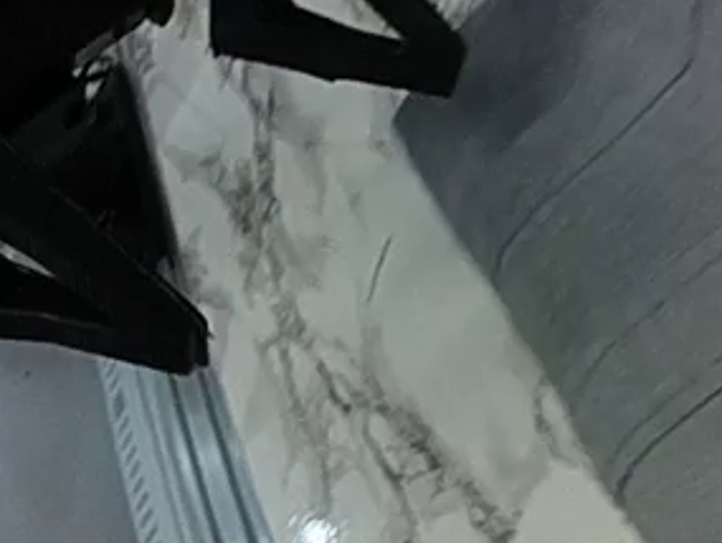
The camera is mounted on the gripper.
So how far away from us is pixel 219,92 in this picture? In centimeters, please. 48.3 cm.
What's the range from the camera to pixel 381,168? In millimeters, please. 349 mm.
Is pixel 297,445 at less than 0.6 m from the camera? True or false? True.
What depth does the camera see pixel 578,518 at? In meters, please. 0.245 m.
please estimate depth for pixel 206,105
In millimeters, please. 496 mm.
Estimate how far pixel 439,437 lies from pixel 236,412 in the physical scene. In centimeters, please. 14.1 cm.
